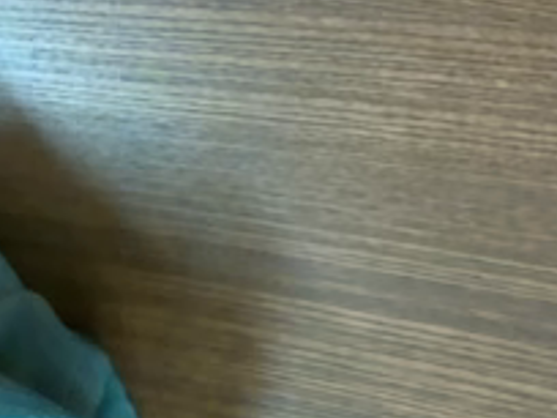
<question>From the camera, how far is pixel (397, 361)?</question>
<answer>28.6 centimeters</answer>
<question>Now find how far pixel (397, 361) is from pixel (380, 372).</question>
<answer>0.7 centimeters</answer>
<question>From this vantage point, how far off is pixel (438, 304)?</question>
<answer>28.3 centimeters</answer>
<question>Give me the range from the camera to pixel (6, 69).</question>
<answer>32.8 centimeters</answer>
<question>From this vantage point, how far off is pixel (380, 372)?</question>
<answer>28.8 centimeters</answer>
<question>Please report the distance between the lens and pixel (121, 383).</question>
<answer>30.7 centimeters</answer>
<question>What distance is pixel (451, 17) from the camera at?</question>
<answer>28.4 centimeters</answer>
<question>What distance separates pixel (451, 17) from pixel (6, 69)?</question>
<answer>16.2 centimeters</answer>
